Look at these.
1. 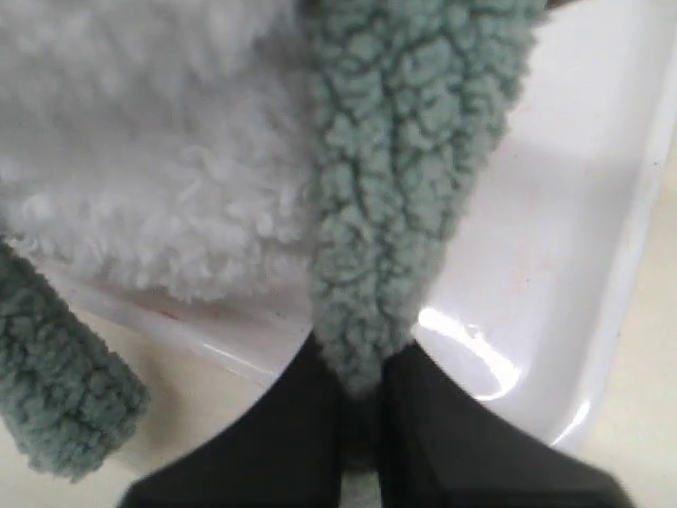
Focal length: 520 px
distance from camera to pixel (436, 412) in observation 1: 75 mm.
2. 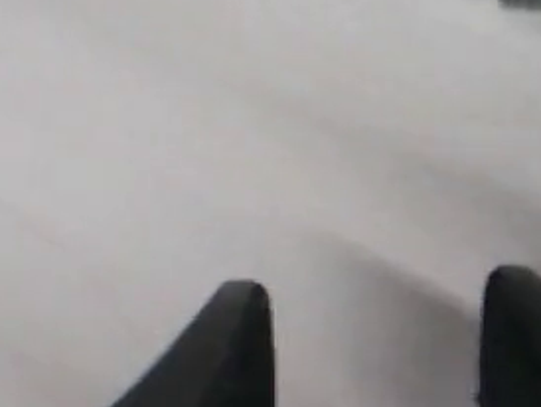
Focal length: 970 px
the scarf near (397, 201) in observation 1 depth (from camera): 80 mm.
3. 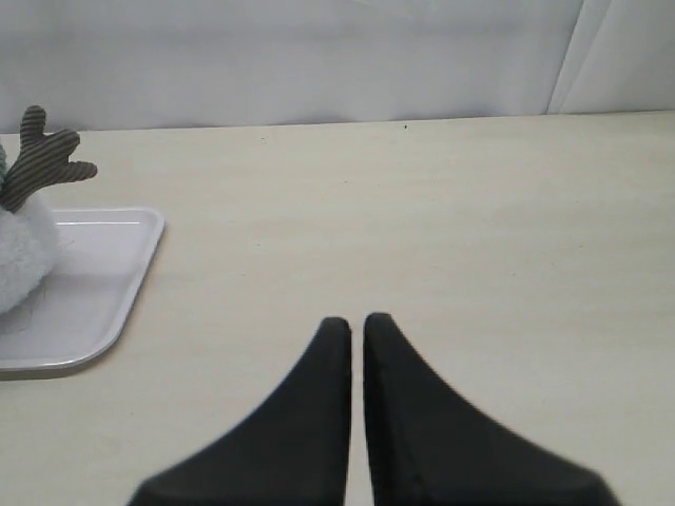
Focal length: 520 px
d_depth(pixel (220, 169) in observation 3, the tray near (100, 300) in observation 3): 193 mm.
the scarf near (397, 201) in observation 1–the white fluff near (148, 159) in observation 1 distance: 42 mm.
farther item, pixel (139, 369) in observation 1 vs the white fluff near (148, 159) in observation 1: Pixel (139, 369) in observation 1.
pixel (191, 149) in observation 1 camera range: 86 mm.
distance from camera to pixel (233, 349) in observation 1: 166 mm.
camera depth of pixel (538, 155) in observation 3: 643 mm.
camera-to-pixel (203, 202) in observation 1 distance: 92 mm.
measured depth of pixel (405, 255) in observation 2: 156 mm.
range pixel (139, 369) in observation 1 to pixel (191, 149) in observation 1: 108 mm.
